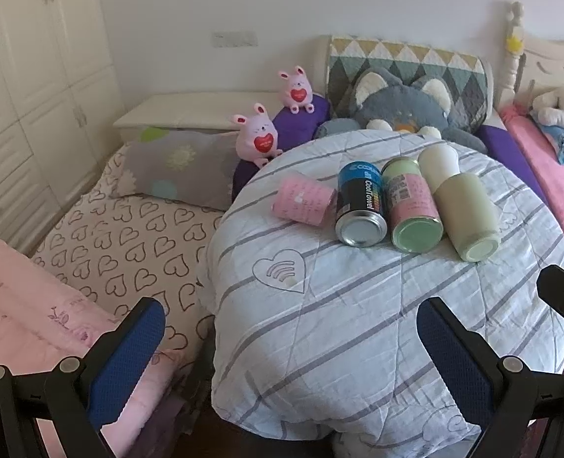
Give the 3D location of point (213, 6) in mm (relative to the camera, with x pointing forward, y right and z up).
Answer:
(1190, -352, 1102)

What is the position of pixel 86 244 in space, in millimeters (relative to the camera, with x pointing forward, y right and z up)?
(1021, -770, -69)

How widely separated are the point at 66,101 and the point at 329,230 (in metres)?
1.786

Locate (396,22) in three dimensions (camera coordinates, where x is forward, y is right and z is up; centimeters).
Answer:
(100.2, 48.3, 86.8)

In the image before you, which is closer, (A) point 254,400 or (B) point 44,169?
(A) point 254,400

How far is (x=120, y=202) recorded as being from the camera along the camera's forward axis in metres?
1.182

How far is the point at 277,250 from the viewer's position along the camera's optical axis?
0.383m

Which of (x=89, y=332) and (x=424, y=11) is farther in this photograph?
(x=424, y=11)

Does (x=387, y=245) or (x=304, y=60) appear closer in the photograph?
(x=387, y=245)

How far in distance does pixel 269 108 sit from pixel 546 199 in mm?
1162

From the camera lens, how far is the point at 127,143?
4.544ft

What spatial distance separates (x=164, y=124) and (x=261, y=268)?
4.019 feet

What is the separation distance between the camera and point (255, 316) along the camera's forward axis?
0.324 m

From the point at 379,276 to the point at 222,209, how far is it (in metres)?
0.832

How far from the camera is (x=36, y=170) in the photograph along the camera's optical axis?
4.140ft

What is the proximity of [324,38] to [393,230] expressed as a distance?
1124 mm

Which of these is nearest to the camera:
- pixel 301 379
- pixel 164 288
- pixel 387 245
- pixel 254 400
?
pixel 301 379

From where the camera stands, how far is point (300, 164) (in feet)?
1.709

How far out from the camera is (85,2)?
1.151m

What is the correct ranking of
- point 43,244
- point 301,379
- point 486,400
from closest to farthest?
point 486,400 < point 301,379 < point 43,244

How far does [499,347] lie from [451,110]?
0.966 meters

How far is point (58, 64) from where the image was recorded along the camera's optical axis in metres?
1.193

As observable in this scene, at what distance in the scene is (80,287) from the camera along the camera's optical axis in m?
0.875
